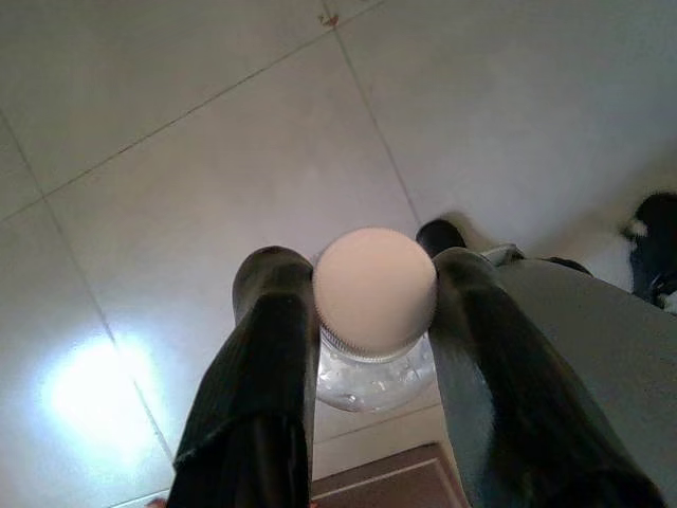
Operator: depth of the white cap at (374,277)
Round it. Say it as you would aloud.
Robot: Nine centimetres
Operator: Would a 1 centimetre slot accommodate the white cap at (374,277) widthwise?
Robot: No
Operator: What's the depth of the brown doormat at (415,478) in this frame? Round it. Say it as you would aloud.
Robot: Sixty-six centimetres
